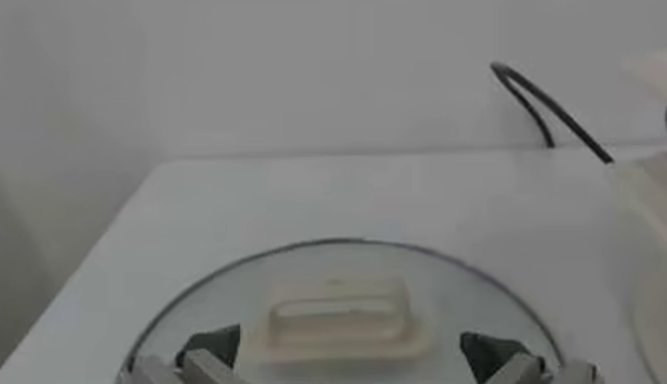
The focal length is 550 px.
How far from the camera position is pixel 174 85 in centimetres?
59.5

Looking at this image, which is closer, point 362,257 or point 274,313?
point 274,313

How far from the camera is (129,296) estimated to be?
1.389ft

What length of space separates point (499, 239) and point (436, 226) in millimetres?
54

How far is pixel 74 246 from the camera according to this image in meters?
0.694

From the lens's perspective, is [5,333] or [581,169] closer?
[581,169]

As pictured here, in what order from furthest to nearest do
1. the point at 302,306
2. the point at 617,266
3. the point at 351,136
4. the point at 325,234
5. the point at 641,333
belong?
the point at 351,136 → the point at 325,234 → the point at 617,266 → the point at 641,333 → the point at 302,306

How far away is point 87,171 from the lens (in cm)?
64.5

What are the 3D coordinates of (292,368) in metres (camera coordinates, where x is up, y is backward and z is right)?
(-0.103, -0.317, -0.024)

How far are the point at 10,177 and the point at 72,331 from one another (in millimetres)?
348

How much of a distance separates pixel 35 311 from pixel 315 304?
60.8cm

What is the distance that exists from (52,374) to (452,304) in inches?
10.91

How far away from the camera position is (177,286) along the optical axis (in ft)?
1.409

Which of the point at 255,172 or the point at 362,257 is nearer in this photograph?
the point at 362,257

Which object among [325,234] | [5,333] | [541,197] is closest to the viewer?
[325,234]

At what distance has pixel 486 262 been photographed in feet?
1.419

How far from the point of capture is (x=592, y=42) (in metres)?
0.562

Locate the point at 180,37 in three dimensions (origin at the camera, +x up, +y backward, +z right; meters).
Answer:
(0.160, -0.571, -0.159)

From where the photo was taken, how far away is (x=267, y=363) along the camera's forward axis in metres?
0.315

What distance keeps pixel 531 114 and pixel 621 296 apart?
257mm

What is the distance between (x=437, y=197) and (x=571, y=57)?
0.208 m

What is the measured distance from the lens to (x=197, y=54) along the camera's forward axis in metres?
0.579

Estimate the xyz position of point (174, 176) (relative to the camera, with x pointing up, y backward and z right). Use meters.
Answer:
(0.017, -0.599, -0.175)
